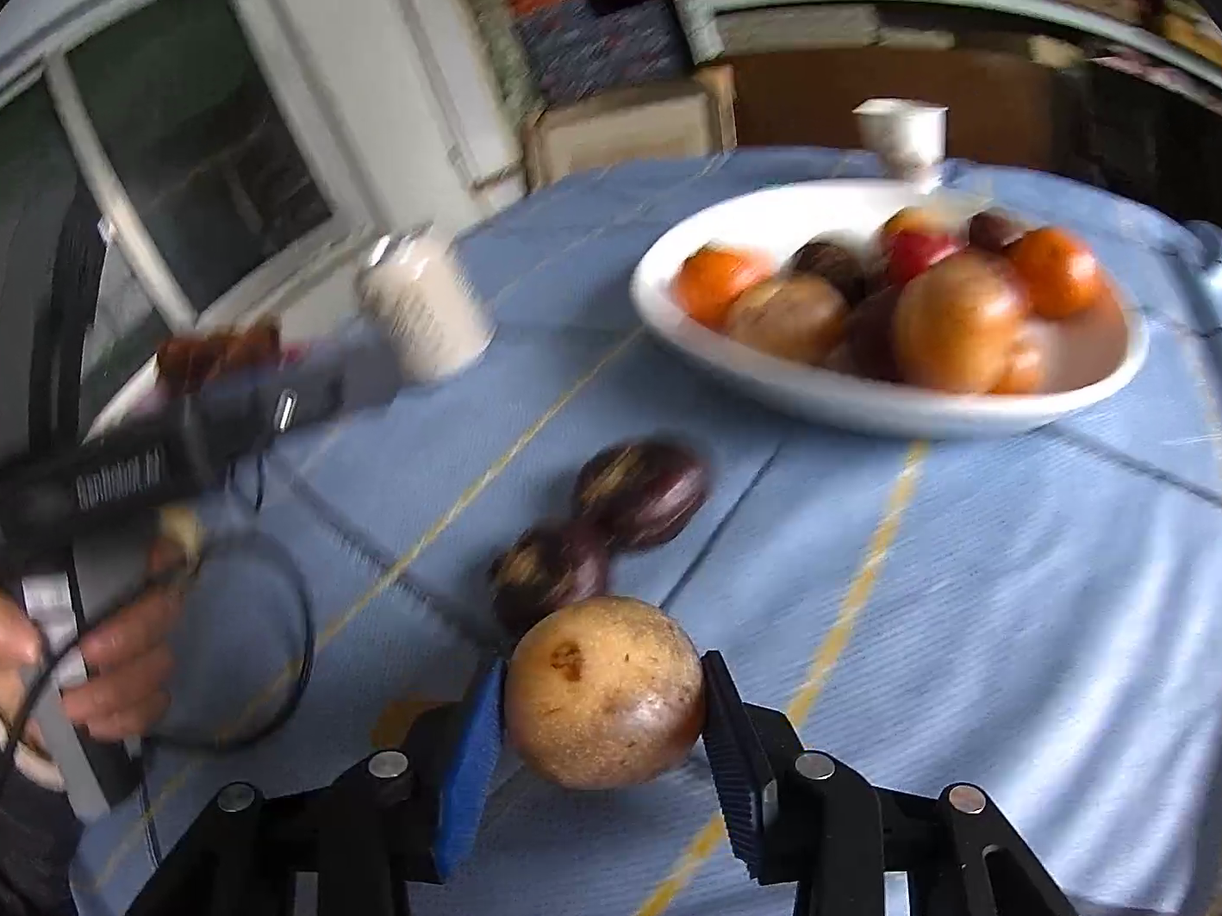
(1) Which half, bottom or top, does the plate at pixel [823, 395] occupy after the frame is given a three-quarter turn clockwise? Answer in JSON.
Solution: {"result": "top"}
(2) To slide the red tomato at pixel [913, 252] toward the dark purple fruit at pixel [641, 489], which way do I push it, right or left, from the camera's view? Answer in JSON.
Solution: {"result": "left"}
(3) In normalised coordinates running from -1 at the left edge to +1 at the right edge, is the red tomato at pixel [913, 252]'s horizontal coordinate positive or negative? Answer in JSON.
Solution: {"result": "positive"}
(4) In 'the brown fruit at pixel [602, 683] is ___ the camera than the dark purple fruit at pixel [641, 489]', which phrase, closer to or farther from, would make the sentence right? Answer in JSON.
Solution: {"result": "closer to"}
